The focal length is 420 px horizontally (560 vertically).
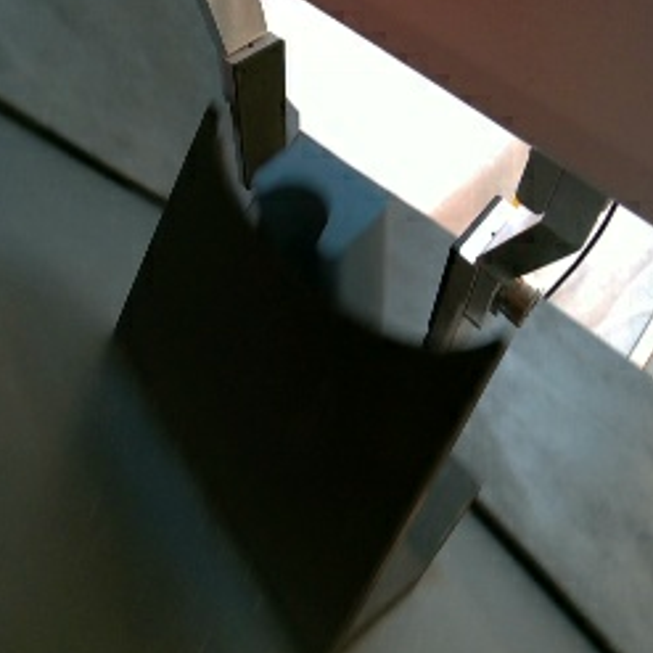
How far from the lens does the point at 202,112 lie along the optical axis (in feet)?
1.42

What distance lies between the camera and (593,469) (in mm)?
310

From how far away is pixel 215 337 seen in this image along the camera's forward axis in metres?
0.13

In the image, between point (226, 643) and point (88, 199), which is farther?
point (88, 199)

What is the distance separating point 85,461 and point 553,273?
541 millimetres

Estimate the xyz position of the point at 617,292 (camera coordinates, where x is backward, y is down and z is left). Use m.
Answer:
(-0.476, -0.029, -0.330)

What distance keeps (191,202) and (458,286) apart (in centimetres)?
9.3

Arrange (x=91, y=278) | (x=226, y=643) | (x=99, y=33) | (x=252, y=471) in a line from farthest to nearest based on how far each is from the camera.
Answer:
(x=99, y=33) > (x=91, y=278) > (x=252, y=471) > (x=226, y=643)

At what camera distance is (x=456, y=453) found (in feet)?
1.02

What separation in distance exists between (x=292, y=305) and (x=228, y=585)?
0.06m

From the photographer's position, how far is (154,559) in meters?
0.09

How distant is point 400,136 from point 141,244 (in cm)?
45.3

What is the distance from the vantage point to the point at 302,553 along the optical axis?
0.348 ft

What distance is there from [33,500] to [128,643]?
0.101 ft

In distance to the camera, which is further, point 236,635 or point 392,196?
point 392,196

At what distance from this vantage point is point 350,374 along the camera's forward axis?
106 millimetres

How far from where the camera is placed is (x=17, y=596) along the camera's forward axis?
0.07 m

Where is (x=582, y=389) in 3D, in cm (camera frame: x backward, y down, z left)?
(-35.2, 4.0, -21.6)

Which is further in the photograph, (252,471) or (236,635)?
(252,471)

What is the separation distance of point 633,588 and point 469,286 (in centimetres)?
25.2

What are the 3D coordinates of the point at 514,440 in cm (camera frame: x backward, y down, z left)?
(-32.1, 6.6, -14.4)

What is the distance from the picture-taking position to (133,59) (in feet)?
1.19

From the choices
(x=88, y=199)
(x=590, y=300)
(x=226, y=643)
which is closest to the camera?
(x=226, y=643)
